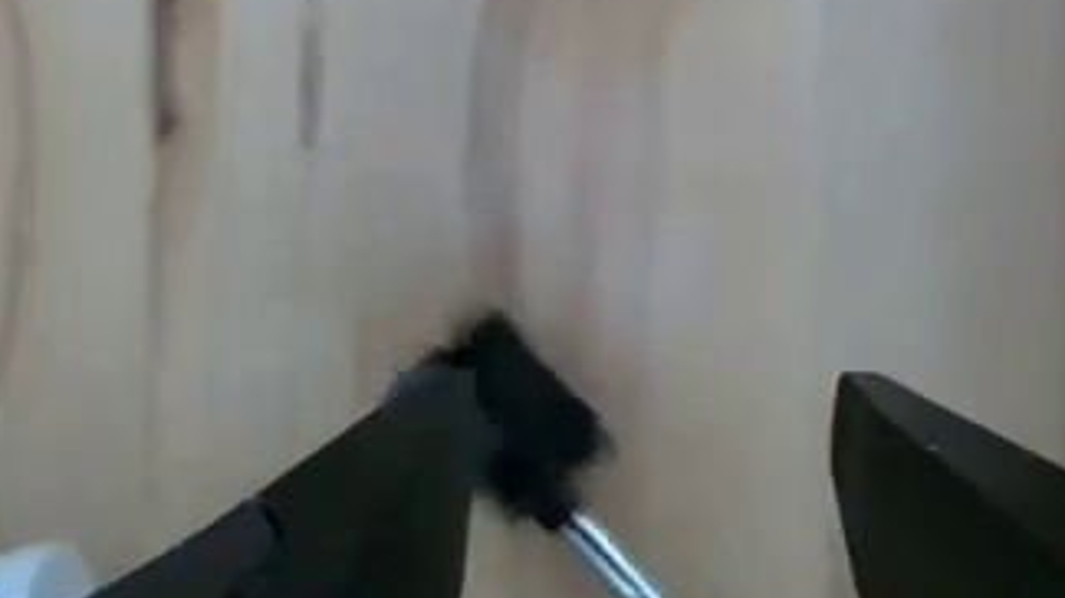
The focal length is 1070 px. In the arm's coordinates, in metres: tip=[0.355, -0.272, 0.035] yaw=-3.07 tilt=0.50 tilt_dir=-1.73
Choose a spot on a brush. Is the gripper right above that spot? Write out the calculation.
Brush: pixel (544, 422)
Where the gripper would land: (594, 398)
Error right in the image ≈ -0.007 m
Error up in the image ≈ -0.003 m
Image right, in the arm's axes = (cos(yaw), sin(yaw)) = (cos(-3.07), sin(-3.07)) = (-0.997, -0.072)
Image up, in the arm's axes = (-sin(yaw), cos(yaw)) = (0.072, -0.997)
Move = error right × image right + error up × image up = -0.007 × (-0.997, -0.072) + (-0.003) × (0.072, -0.997) = (0.007, 0.003) m
Target = tip + move = (0.355, -0.272) + (0.007, 0.003) = (0.362, -0.269) m
Distance to move = √(0.007² + 0.003²) = 0.008 m
Lined up (within 0.02 m)? 0.008 < 0.02, so yes
